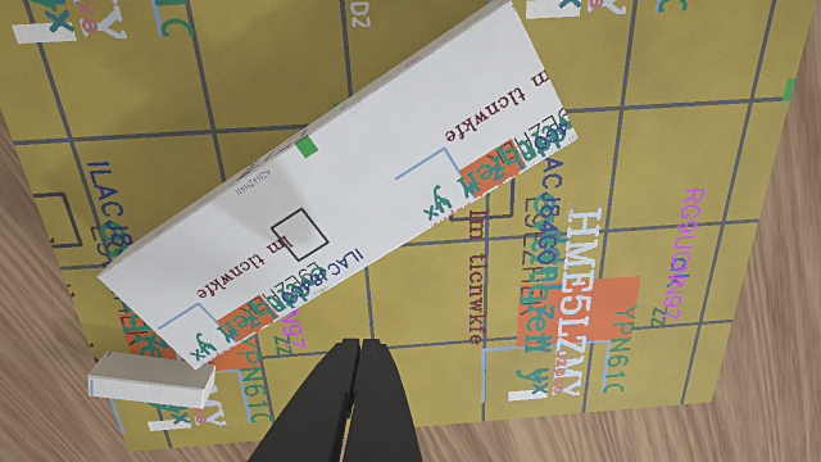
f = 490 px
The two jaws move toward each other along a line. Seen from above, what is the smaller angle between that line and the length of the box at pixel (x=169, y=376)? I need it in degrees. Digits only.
12
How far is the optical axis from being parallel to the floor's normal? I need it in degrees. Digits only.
24
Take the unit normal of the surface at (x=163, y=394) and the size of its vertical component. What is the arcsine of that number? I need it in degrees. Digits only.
90
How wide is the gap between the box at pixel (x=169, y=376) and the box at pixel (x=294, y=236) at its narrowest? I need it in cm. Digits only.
1.9
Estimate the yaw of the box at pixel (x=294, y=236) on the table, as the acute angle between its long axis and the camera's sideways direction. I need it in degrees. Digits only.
32
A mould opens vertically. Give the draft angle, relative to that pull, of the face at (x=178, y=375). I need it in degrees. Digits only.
0
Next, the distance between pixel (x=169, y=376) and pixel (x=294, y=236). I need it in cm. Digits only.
10.8
